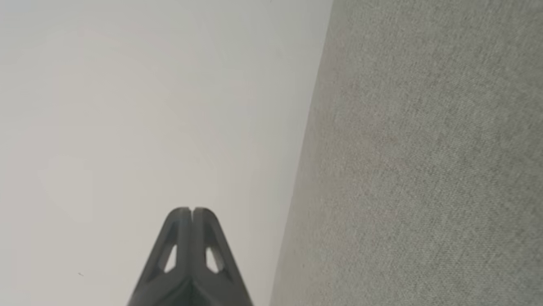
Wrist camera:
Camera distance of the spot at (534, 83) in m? 0.165
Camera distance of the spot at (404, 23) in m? 0.250
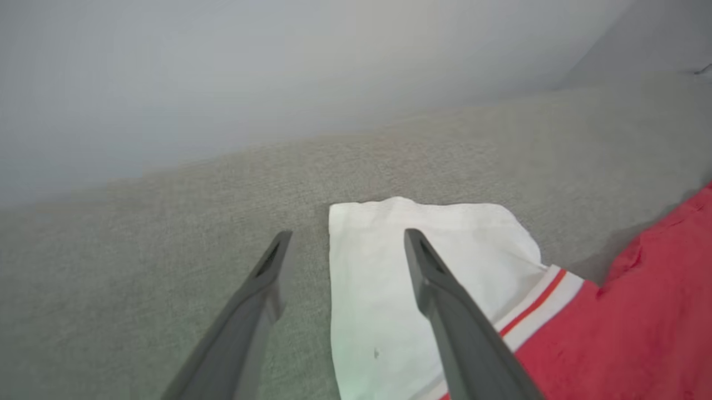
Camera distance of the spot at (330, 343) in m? 0.164
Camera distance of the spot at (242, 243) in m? 0.194
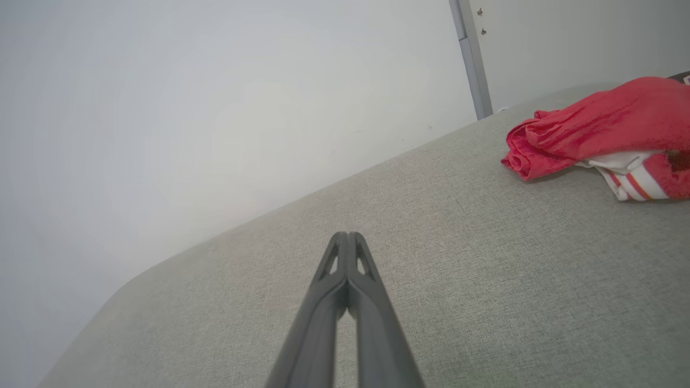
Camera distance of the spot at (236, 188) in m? 0.692
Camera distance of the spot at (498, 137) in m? 0.345
